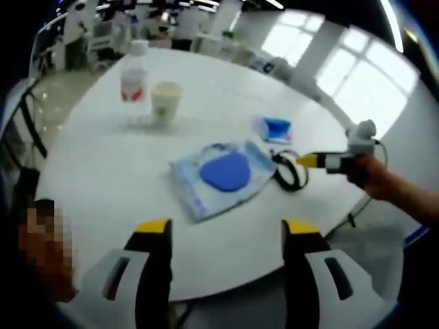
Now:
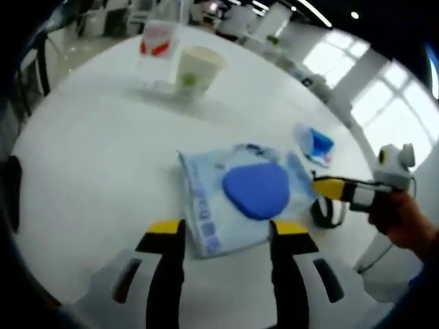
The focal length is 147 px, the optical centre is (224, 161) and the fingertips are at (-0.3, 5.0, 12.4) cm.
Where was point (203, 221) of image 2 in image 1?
[193, 197]
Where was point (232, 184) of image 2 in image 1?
[206, 173]
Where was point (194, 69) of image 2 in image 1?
[163, 104]
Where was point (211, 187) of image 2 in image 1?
[193, 177]
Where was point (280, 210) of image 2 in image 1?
[246, 183]
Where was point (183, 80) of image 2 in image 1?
[157, 112]
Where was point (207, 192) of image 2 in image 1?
[191, 181]
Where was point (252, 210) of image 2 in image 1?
[224, 187]
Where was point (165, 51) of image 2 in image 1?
[140, 95]
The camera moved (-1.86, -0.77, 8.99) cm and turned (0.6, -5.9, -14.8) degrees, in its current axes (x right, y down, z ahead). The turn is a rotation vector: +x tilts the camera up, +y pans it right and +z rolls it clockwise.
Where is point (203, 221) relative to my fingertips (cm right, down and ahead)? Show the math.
Match in image 1: (193, 197)
Lens distortion: too large to triangulate
Depth ≈ 11.8 cm
Right of the camera ≈ -1.8 cm
Down from the camera ≈ 5.2 cm
From the fingertips = (right, down, depth) - fingertips = (-1.8, 5.2, 11.8) - (-0.3, 5.0, 12.4) = (-1.5, 0.2, -0.6) cm
Would the fingertips close on that exact spot? yes
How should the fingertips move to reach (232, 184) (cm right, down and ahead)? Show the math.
Match in image 1: (206, 173)
Lens distortion: small
With the camera's turn undone = (206, 173) rotated by (-0.6, 5.9, 14.8) degrees = (218, 171)
Disparity in x = 218 - 232 = -14 px
Pixels from centre = 218 - 224 = -6 px
Depth = (focal length × move right - pixels from centre × move ahead) / disparity = (147 × (-1.86) - (-6) × 8.99) / (-14) = (-273.42 - (-53.94)) / (-14) = -219.48 / (-14) = 15.7 cm
Right of the camera = (x - centre x) × depth / focal length = (232 - 224) × 15.7 / 147 = 0.9 cm
Down from the camera = (y - centre y) × depth / focal length = (184 - 161) × 15.7 / 147 = 2.5 cm
From the fingertips = (right, down, depth) - fingertips = (0.9, 2.5, 15.7) - (-0.3, 5.0, 12.4) = (1.2, -2.5, 3.3) cm
Would the fingertips close on that exact spot? no
